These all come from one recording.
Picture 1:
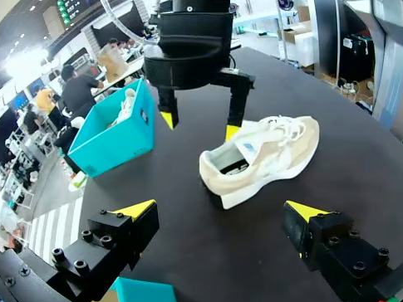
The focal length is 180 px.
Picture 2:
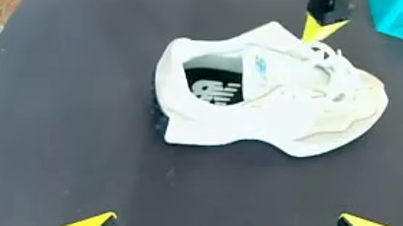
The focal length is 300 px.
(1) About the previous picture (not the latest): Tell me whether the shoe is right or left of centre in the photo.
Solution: right
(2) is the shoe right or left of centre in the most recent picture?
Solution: right
